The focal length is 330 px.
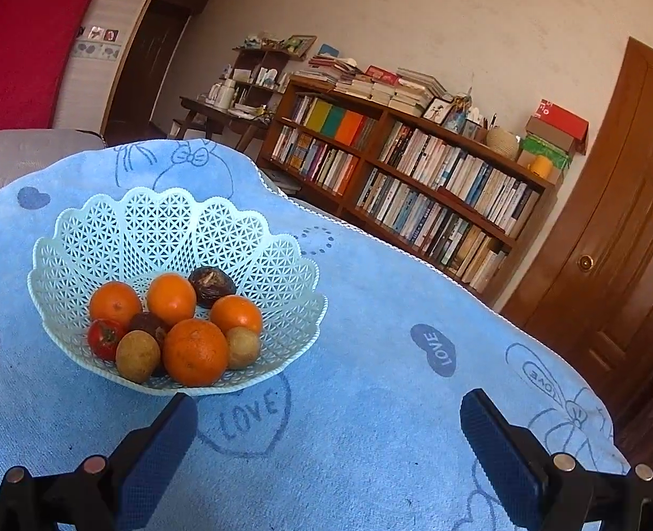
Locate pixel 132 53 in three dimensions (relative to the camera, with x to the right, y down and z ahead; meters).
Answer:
(-2.863, -3.278, 3.529)

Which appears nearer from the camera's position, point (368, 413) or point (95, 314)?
point (95, 314)

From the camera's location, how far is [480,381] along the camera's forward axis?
0.32 meters

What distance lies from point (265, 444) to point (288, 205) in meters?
0.37

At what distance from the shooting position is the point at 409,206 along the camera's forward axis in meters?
1.43

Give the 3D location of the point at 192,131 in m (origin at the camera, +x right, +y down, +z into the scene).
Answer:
(-1.246, -1.284, 2.747)

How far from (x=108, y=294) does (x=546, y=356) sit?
553 millimetres

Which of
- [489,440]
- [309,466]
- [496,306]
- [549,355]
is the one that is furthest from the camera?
[496,306]

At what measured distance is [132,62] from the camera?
3.63 metres

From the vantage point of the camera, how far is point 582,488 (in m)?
0.04

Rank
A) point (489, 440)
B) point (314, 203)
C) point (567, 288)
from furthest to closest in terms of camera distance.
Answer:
1. point (314, 203)
2. point (567, 288)
3. point (489, 440)

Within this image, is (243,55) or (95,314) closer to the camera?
(95,314)

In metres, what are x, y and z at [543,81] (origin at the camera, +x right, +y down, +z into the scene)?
(0.910, -0.821, 1.018)

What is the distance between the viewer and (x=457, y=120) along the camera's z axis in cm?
125.5

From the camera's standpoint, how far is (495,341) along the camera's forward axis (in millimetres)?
412

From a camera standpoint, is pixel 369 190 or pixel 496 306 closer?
pixel 496 306

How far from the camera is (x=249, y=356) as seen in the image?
19.6cm

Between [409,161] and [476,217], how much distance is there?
17.10 inches

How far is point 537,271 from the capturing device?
119.6 cm

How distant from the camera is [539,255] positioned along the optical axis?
1.19m

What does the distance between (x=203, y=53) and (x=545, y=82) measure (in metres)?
3.86

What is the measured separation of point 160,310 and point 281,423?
109 mm

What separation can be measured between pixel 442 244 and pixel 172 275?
4.146ft
